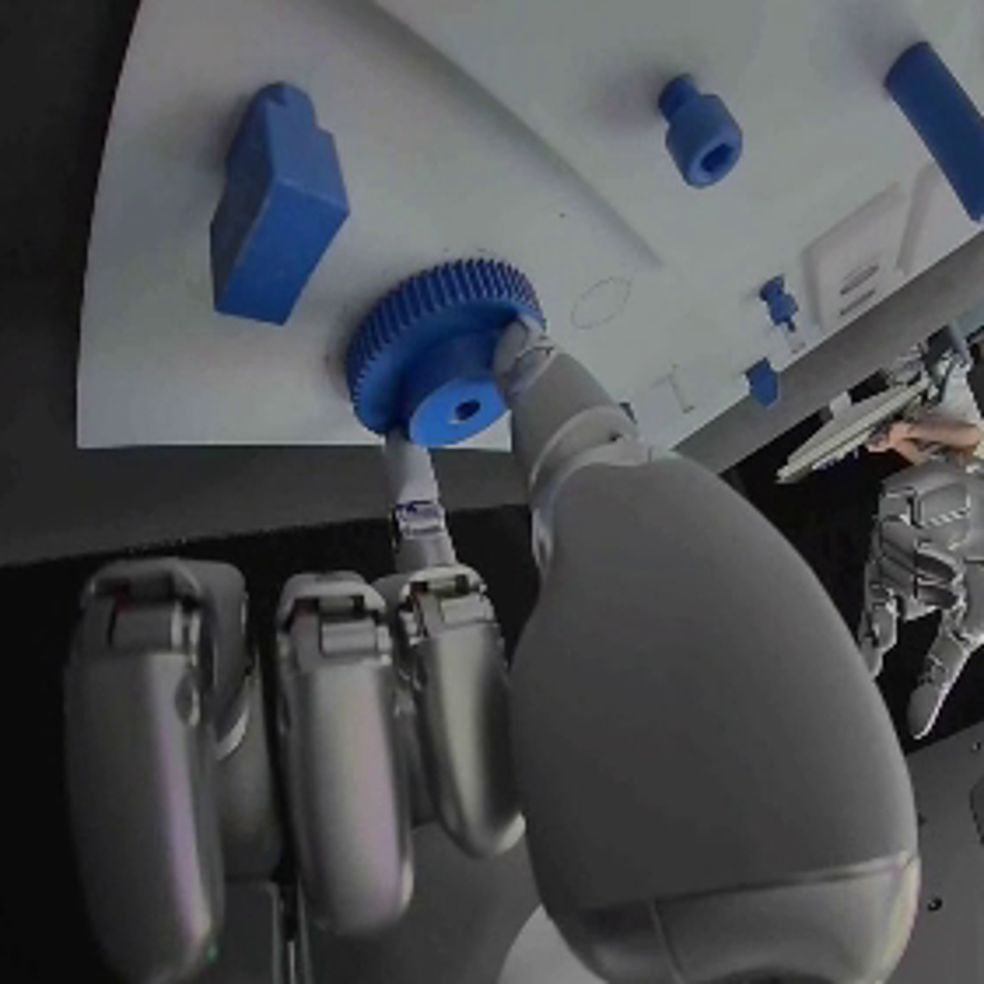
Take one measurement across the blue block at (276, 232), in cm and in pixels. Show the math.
Real size ≈ 3.0 cm
Opposite edges: (258, 319), (305, 96)
Size in pixels = √((305 − 258)² + (319 − 96)²) = 228 px
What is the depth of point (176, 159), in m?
0.055
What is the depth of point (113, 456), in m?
0.113
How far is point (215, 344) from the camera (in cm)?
9.3
